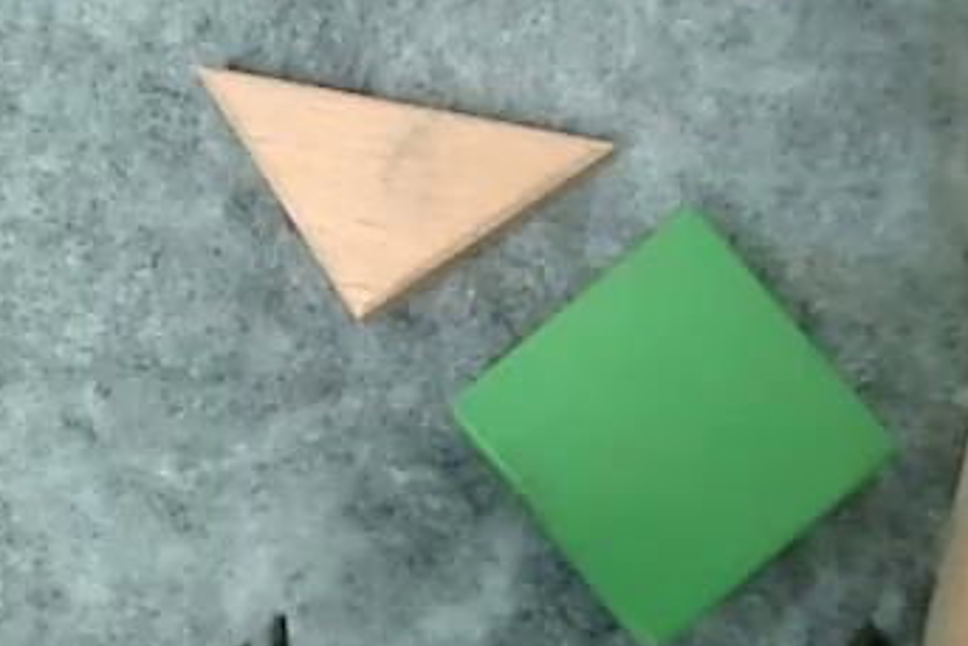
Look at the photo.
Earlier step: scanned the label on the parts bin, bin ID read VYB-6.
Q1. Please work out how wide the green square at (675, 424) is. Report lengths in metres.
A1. 0.035 meters.

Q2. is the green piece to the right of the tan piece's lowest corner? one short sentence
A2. Yes, the green piece is to the right of that corner.

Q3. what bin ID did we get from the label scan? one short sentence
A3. The bin ID was VYB-6.

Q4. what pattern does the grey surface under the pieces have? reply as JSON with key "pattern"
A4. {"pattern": "mottled"}

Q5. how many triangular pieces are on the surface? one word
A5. One

